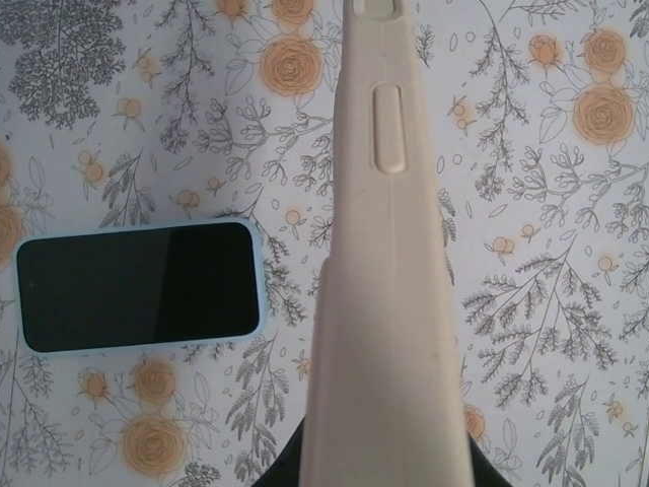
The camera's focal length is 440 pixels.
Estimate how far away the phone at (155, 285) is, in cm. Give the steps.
Physical size ≈ 15.1 cm
Endpoints: (18, 299), (262, 275)
Size in the image = sqrt((262 - 18)^2 + (299 - 275)^2) = 245 px
Distance = focal length * physical size / size in the image = 440 * 15.1 / 245 = 27.1 cm
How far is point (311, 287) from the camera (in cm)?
28.1
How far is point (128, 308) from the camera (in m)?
0.268
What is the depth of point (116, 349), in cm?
27.0
